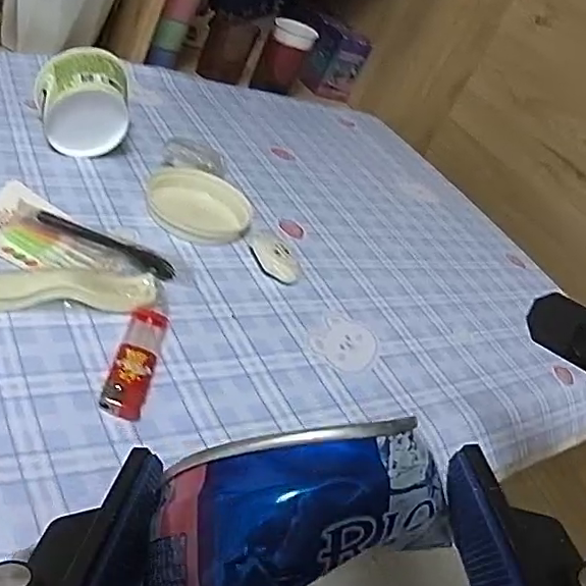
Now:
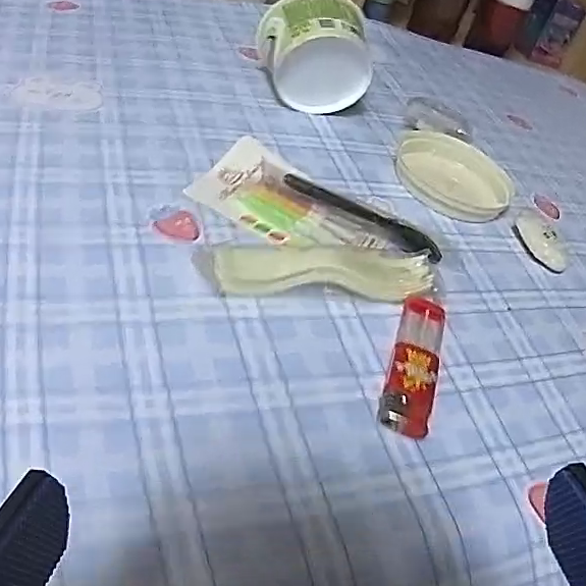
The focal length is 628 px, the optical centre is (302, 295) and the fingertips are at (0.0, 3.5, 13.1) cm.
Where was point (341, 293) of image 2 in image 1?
[78, 307]
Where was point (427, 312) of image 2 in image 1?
[150, 320]
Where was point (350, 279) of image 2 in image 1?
[84, 295]
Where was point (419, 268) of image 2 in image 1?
[145, 284]
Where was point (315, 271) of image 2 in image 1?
[55, 289]
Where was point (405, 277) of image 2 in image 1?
[132, 292]
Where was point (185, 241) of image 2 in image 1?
out of view
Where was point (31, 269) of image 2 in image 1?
out of view
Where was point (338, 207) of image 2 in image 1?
[83, 237]
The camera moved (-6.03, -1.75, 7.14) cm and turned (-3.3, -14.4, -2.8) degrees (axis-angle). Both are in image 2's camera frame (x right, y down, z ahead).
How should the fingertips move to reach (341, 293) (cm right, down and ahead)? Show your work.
Same point in image 1: (78, 307)
Lens distortion: too large to triangulate
Depth by eye ≈ 32.3 cm
Right of the camera = (x - centre x) * depth / focal length = (341 - 302) * 32.3 / 628 = 2.0 cm
Down from the camera = (y - centre y) * depth / focal length = (293 - 295) * 32.3 / 628 = -0.1 cm
From the fingertips = (right, down, depth) - fingertips = (2.0, -0.1, 32.3) - (0.0, 3.5, 13.1) = (2.0, -3.6, 19.2) cm
If I closed now, would that point be between the fingertips? no
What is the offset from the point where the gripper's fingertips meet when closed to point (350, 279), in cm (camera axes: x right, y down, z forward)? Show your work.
Same point in image 1: (84, 295)
Lens distortion: too large to triangulate
Depth by eye ≈ 31.7 cm
Right of the camera = (x - centre x) * depth / focal length = (350 - 302) * 31.7 / 628 = 2.4 cm
Down from the camera = (y - centre y) * depth / focal length = (279 - 295) * 31.7 / 628 = -0.8 cm
From the fingertips = (right, down, depth) - fingertips = (2.4, -0.8, 31.7) - (0.0, 3.5, 13.1) = (2.4, -4.3, 18.6) cm
If I closed now, would that point be between the fingertips? no
